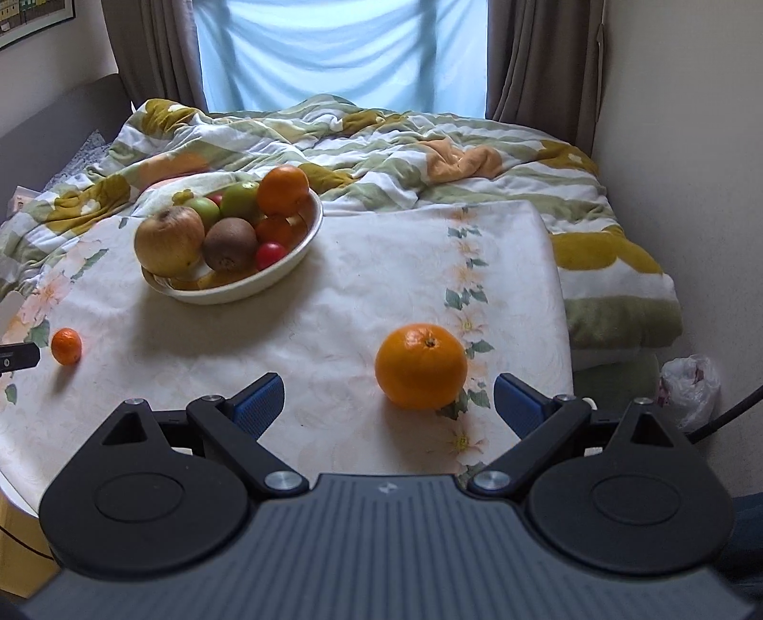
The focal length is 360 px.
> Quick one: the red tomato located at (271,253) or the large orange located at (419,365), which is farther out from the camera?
red tomato
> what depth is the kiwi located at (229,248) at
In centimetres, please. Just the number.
29.3
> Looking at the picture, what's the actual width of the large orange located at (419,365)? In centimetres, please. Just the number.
5.6
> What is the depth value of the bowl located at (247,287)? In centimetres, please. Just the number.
27.1
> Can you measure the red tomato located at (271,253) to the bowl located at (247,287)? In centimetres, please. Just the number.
4.2
